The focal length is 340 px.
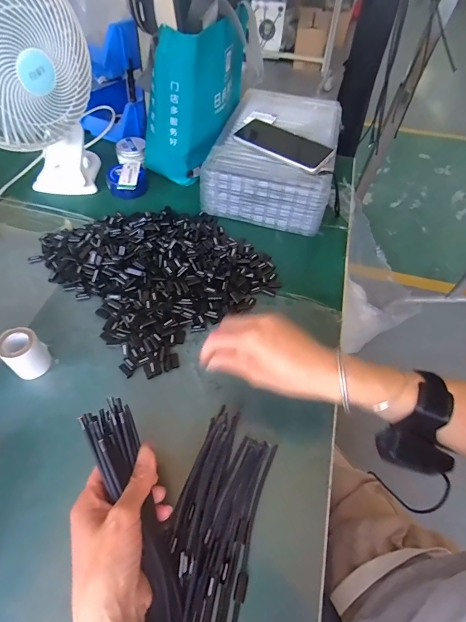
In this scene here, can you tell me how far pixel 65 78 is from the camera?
0.465m

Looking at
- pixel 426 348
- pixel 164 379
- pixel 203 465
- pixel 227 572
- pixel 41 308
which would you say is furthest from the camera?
pixel 426 348

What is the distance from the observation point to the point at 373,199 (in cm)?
200.3

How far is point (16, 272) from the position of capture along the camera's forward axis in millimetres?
507

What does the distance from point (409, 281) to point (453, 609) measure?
1614 millimetres

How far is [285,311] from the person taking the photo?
18.98 inches

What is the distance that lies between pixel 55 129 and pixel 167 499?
52.4cm

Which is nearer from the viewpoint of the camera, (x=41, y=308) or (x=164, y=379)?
(x=164, y=379)

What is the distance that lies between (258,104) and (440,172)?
2222 millimetres

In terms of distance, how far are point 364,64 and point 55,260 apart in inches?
39.06

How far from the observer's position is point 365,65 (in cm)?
94.6

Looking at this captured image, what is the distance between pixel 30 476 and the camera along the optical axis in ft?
1.152

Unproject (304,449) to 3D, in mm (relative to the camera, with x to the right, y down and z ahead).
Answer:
(88, 170, 415)

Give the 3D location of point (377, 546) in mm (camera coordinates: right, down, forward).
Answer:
(173, 282, 405)

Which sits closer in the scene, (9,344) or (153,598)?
(153,598)

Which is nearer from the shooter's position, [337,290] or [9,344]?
[9,344]

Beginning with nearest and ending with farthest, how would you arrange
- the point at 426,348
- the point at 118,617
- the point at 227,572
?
1. the point at 118,617
2. the point at 227,572
3. the point at 426,348

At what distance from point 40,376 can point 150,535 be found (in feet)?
0.765

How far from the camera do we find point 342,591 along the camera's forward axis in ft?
1.214

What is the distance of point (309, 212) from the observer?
56.0 centimetres

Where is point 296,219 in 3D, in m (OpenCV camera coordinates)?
(0.109, -0.157, 0.579)

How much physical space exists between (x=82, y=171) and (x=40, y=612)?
25.04 inches

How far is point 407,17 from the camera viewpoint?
80.9cm
